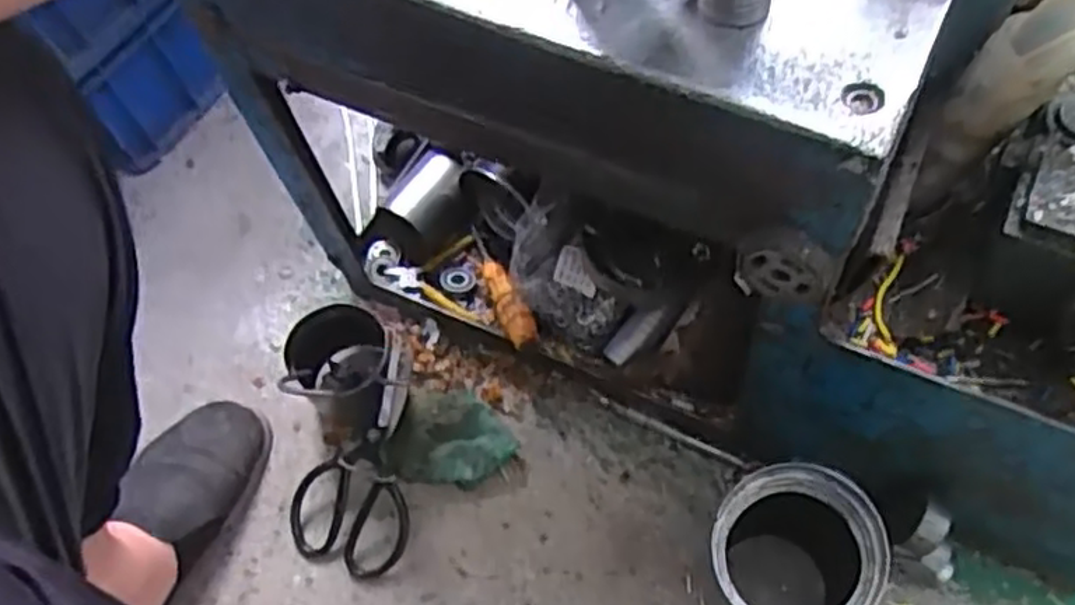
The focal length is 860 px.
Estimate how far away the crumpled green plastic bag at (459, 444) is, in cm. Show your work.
Endpoints: (386, 444), (519, 444)
Actual span ≈ 12.1 cm
Span in the image = 519 - 386 = 133 px
Distance from the camera = focal length × actual span / span in the image = 860 × 12.1 / 133 = 78.2 cm
